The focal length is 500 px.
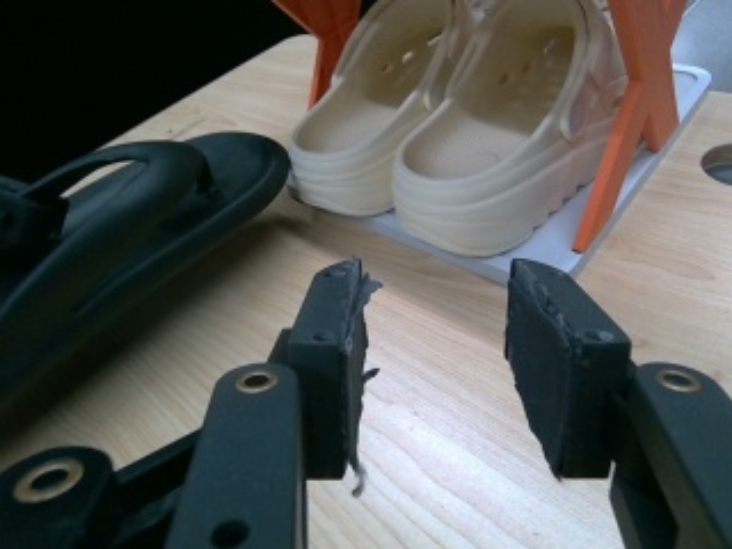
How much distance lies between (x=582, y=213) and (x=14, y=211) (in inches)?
12.28

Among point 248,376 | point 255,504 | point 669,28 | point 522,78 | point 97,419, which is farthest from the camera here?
point 522,78

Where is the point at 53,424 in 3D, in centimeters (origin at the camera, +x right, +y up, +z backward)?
(-17.8, -8.5, -29.3)

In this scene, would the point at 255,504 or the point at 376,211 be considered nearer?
the point at 255,504

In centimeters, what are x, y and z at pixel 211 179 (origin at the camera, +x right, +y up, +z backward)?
(-9.4, 5.8, -31.0)

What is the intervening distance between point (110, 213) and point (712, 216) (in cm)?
33.3

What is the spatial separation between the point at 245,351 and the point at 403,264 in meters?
0.109

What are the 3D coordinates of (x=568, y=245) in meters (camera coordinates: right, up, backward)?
(0.115, 0.016, -0.276)

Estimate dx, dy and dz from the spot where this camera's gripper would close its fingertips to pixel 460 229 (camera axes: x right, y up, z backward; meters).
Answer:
(0.036, 0.031, -0.155)

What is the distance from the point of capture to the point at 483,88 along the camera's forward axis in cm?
32.9

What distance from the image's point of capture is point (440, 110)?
306 millimetres

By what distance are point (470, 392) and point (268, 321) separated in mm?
132

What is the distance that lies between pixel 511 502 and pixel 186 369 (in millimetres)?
194

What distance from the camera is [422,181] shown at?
0.863 feet

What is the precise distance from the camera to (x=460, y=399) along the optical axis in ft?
0.788

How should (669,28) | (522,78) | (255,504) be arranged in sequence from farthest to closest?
1. (522,78)
2. (669,28)
3. (255,504)

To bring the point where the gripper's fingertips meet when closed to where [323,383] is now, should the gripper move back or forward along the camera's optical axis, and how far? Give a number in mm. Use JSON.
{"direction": "back", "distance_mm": 36}

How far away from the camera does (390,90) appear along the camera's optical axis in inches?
15.52

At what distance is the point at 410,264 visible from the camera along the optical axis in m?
0.313

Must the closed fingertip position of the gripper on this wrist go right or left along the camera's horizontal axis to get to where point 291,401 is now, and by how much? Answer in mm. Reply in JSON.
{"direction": "left", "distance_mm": 26}

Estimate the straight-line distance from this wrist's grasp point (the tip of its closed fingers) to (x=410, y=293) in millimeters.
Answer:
184

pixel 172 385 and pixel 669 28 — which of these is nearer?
pixel 669 28

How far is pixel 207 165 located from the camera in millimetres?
304

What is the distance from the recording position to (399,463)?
0.226 metres

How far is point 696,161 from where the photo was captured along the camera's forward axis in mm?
314

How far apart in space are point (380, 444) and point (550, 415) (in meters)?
0.165

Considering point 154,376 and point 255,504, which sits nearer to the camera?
point 255,504
